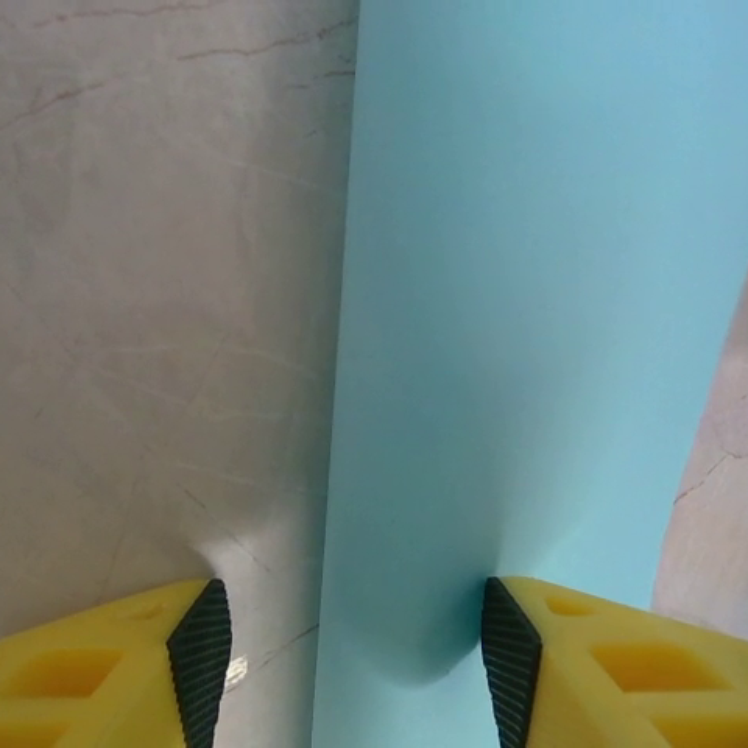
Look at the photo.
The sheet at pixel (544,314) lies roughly 61 millimeters from the fingertips.
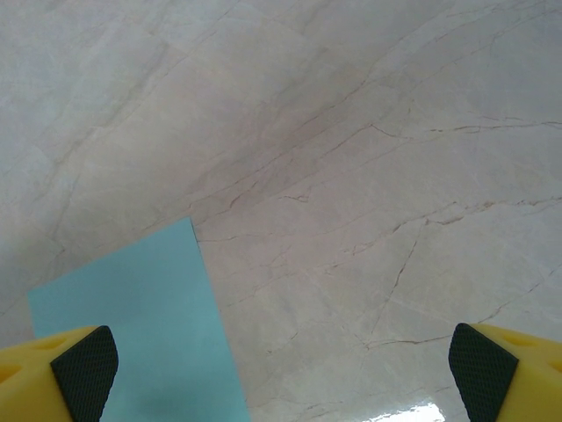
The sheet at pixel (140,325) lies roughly 217 millimeters from the fingertips.
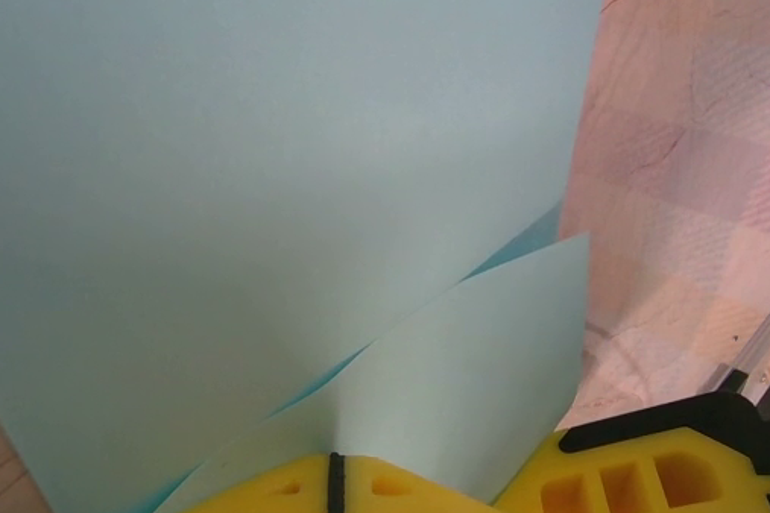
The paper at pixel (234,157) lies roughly 58 millimeters from the fingertips.
